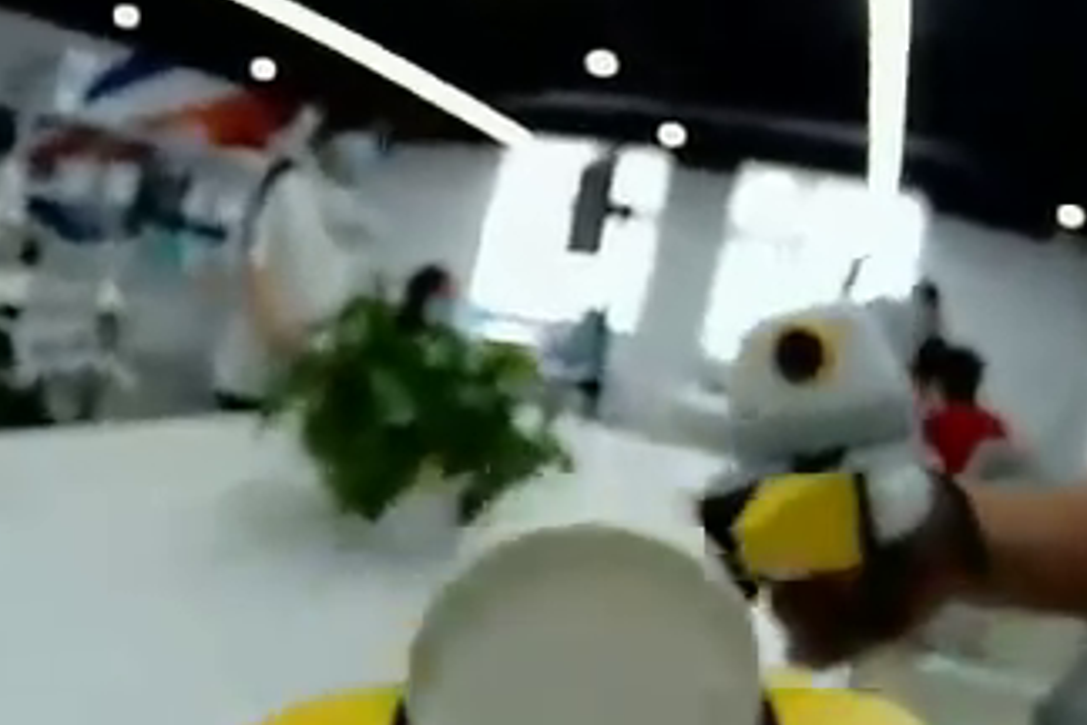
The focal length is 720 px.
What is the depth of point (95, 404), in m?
2.46
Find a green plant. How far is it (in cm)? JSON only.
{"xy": [410, 407], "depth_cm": 77.5}
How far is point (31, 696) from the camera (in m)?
0.39
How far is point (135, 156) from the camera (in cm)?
451.8
